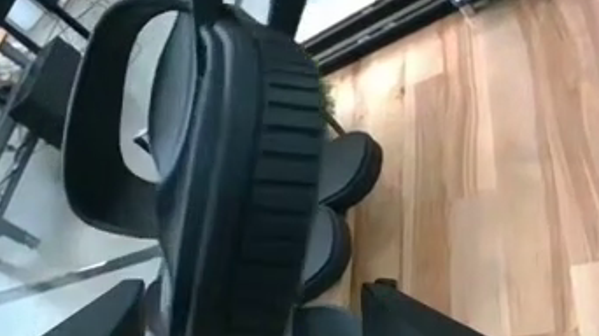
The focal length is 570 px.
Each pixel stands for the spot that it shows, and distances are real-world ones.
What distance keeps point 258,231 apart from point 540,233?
0.420 meters

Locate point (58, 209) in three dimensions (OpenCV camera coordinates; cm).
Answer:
(-153.9, 25.9, 344.1)

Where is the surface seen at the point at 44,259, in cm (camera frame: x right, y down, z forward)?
(-151.6, 54.5, 317.0)

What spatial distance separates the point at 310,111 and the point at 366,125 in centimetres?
58.5

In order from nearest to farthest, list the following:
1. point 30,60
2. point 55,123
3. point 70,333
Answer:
point 70,333 → point 55,123 → point 30,60

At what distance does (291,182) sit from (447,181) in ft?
1.573

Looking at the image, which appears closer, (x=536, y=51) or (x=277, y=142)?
(x=277, y=142)

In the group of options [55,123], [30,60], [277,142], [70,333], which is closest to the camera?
[70,333]

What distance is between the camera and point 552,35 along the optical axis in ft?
1.950

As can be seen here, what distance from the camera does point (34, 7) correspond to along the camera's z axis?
4.161 metres

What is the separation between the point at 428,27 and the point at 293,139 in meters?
0.651

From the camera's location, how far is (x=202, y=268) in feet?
0.357

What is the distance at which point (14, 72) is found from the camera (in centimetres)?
372.5

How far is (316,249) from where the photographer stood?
507 millimetres

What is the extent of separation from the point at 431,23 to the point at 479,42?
0.279 feet

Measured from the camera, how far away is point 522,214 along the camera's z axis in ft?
1.632

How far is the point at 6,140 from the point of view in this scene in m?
3.445

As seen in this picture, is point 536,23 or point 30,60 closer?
point 536,23

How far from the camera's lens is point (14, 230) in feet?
11.089

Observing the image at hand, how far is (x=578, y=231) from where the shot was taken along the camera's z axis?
0.460m

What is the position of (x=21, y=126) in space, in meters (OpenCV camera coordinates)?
(-1.840, -0.280, 3.565)

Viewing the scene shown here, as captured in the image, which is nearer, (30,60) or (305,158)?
(305,158)

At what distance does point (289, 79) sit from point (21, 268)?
3.675 m
